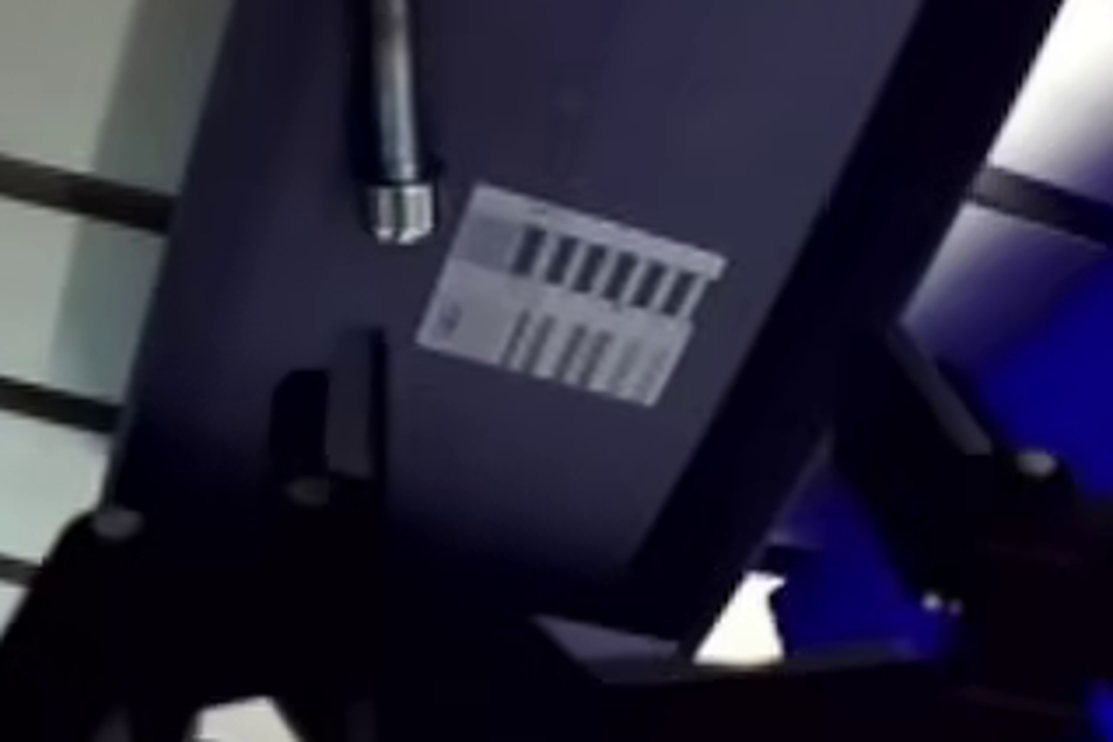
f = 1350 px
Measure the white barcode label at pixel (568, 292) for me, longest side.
~2.0 in
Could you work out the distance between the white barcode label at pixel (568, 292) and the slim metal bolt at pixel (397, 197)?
~1.7 in
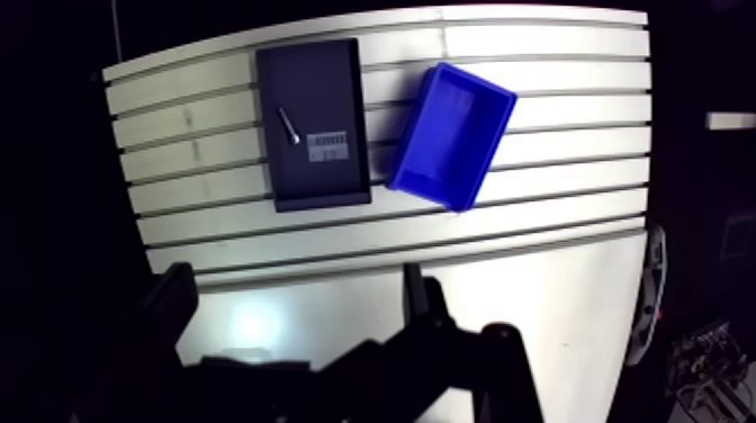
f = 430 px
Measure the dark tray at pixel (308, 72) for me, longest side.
~8.1 in
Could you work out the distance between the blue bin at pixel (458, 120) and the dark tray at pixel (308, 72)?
~8.0 in
